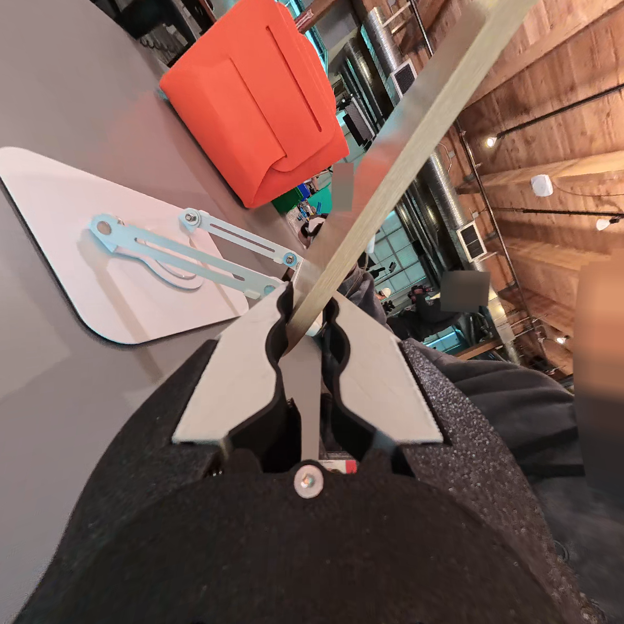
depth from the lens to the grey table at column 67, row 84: 28.4 cm
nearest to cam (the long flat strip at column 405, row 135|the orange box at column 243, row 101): the long flat strip
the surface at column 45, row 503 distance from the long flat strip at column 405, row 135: 22.3 cm
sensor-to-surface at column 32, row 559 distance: 10.9 cm
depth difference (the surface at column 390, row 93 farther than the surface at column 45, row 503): 414.0 cm
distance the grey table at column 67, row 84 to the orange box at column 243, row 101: 31.1 cm
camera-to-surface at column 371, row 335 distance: 9.7 cm
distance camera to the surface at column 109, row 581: 4.0 cm
